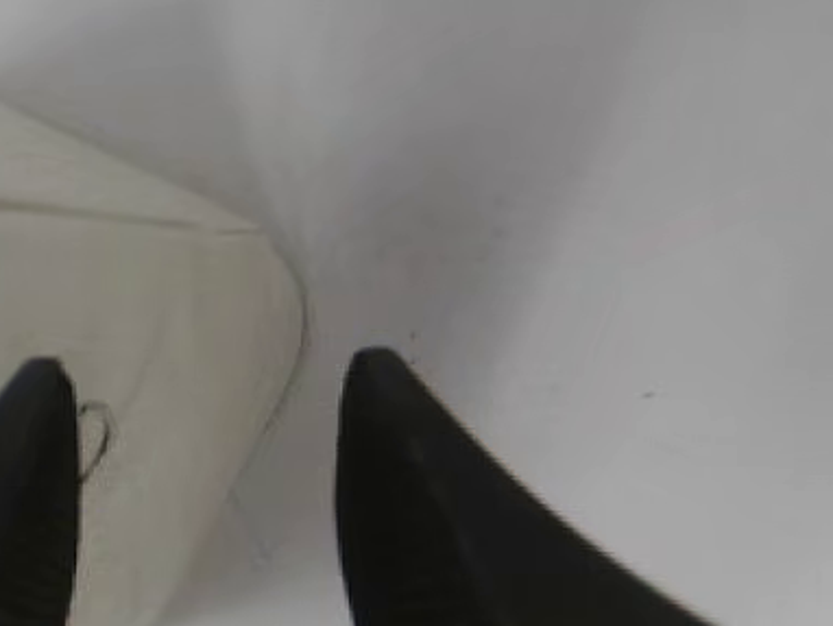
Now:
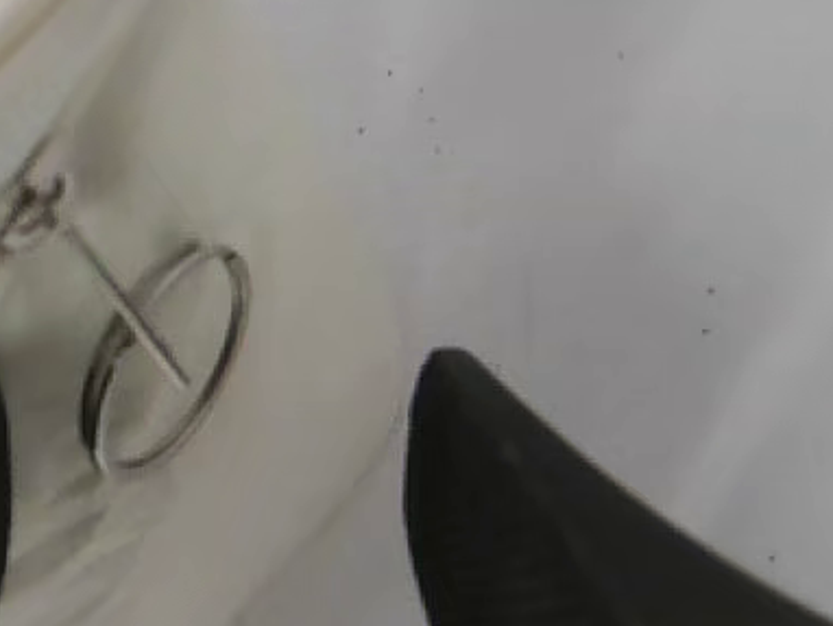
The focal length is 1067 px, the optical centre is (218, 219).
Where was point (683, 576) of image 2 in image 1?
on the gripper
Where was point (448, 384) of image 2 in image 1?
on the gripper
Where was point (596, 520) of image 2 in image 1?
on the gripper
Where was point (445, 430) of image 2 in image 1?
on the gripper
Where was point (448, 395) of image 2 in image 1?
on the gripper
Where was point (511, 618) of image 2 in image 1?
on the gripper
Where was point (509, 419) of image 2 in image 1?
on the gripper
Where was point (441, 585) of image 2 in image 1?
on the gripper
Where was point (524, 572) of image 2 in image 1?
on the gripper
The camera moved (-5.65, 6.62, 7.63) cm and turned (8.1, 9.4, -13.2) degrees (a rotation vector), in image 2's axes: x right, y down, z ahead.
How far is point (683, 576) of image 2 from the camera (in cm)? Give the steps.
In image 1: it moves with the camera, so can't triangulate
Depth by eye ≈ 7.6 cm
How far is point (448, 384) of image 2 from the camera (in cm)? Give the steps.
In image 1: it moves with the camera, so can't triangulate
Depth by eye ≈ 10.7 cm
